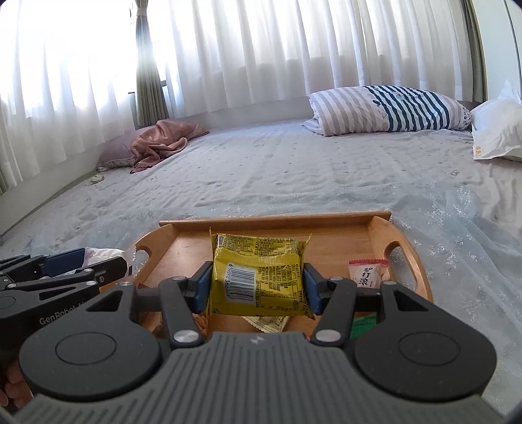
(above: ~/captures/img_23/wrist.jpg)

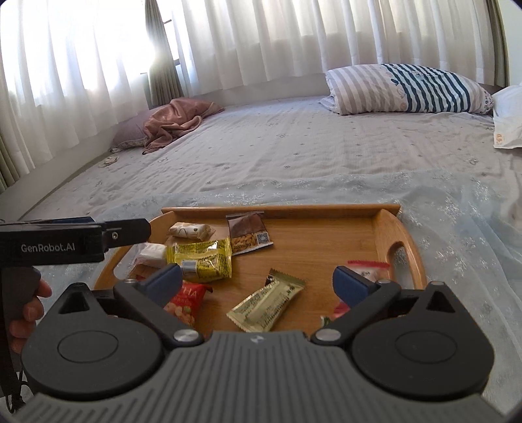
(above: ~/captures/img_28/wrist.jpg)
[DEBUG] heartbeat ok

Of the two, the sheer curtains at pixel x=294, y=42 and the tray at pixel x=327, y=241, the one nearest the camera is the tray.
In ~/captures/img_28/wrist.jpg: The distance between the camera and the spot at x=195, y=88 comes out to 60 inches.
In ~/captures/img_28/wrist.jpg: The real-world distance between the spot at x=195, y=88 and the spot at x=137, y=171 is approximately 43 inches.
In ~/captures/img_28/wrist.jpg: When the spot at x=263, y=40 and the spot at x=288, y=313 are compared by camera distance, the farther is the spot at x=263, y=40.
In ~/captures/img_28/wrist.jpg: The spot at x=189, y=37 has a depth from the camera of 51 inches.
